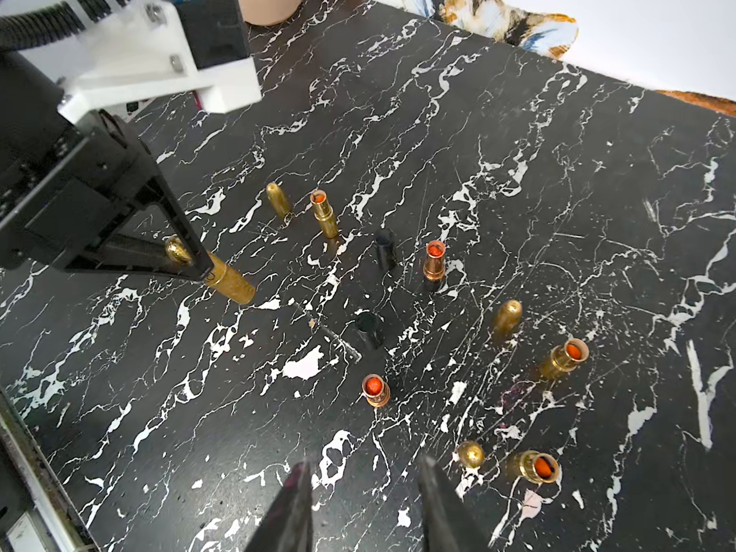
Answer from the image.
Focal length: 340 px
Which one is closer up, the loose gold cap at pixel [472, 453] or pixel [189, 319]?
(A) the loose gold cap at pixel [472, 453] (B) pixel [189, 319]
A
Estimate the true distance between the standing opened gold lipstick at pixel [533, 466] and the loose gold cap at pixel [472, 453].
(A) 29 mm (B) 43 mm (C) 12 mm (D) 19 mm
B
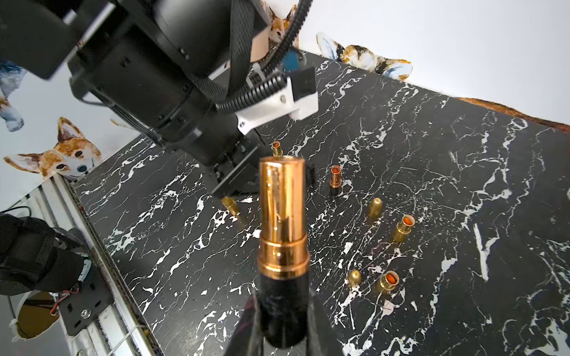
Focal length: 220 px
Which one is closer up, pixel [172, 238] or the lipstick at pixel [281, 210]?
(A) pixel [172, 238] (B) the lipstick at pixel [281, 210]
B
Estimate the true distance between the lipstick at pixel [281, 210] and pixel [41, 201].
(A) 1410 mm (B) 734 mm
B
